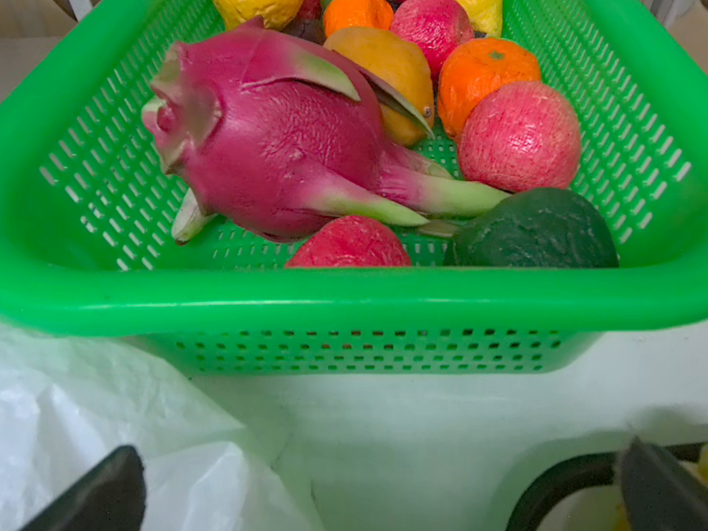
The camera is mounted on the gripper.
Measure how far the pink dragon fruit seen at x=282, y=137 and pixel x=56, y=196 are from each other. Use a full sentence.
The actual distance between the pink dragon fruit seen at x=282, y=137 and pixel x=56, y=196 is close to 8.2 cm.

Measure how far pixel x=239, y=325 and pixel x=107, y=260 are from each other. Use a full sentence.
The actual distance between pixel x=239, y=325 and pixel x=107, y=260 is close to 10.5 cm.

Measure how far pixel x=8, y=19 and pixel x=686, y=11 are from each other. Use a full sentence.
The actual distance between pixel x=8, y=19 and pixel x=686, y=11 is close to 64.2 cm.

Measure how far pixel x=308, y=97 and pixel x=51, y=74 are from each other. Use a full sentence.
The actual distance between pixel x=308, y=97 and pixel x=51, y=74 is close to 10.2 cm.

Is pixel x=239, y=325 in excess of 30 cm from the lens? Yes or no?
No

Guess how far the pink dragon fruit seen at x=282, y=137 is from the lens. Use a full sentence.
The depth of the pink dragon fruit seen at x=282, y=137 is 18.9 cm.

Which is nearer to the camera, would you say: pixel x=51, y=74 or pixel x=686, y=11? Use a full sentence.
Of pixel x=51, y=74 and pixel x=686, y=11, the one in front from the camera's view is pixel x=51, y=74.

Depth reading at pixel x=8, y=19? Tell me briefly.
The distance from the camera to pixel x=8, y=19 is 45.5 cm.

